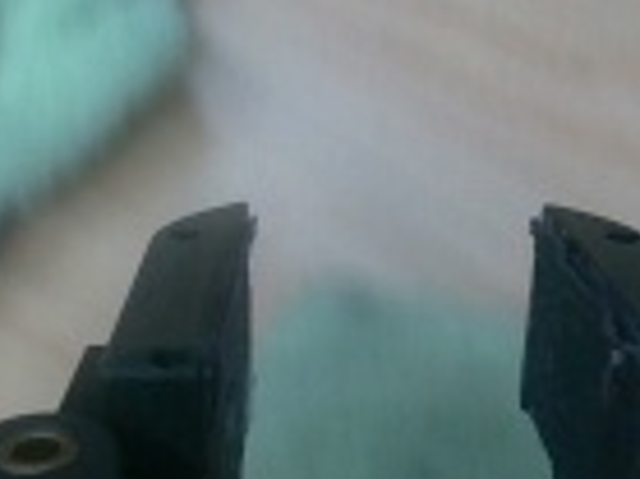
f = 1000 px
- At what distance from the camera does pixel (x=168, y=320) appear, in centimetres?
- 8.5 cm
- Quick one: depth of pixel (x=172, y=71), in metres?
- 0.187 m
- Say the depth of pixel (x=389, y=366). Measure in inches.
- 7.0 in
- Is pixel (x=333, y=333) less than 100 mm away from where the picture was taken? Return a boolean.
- false
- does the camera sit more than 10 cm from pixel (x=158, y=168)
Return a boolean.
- true
